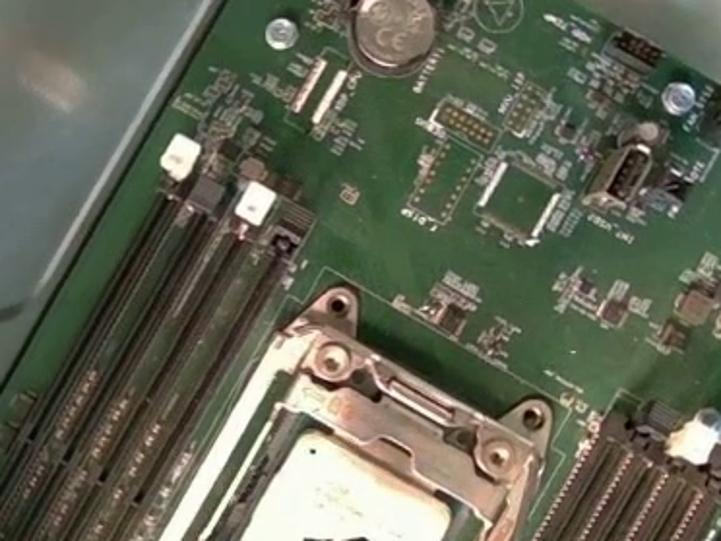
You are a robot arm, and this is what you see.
how far behind the surface at (169, 154), depth-wise, is the surface at (716, 249) in cm? Roughly is fine. Number only.
3

Distance of the surface at (43, 514) from the lens in cm? Roughly is fine. Number only.
18

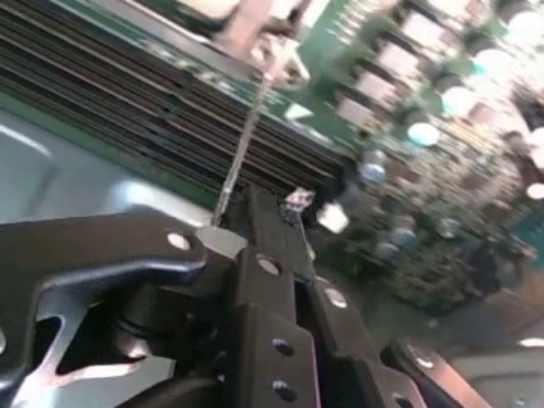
how far behind the surface at (145, 336), depth-wise, is the surface at (384, 249) in cm? Roughly is fine. Number only.
13

Distance of the surface at (106, 245) from the lens in cm? Roughly is fine. Number only.
10

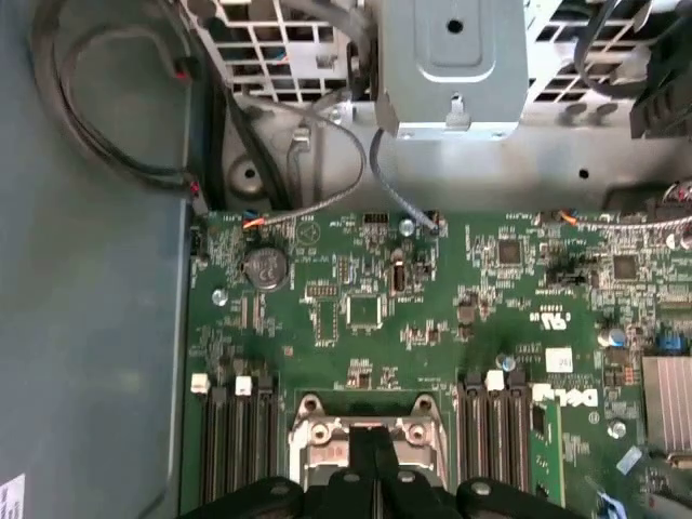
how far behind the surface at (423, 481), depth-wise, is the surface at (524, 327) in cm? Roughly is fine. Number only.
10

Distance of the surface at (542, 435) from the lens in cm? Roughly is fine. Number only.
19

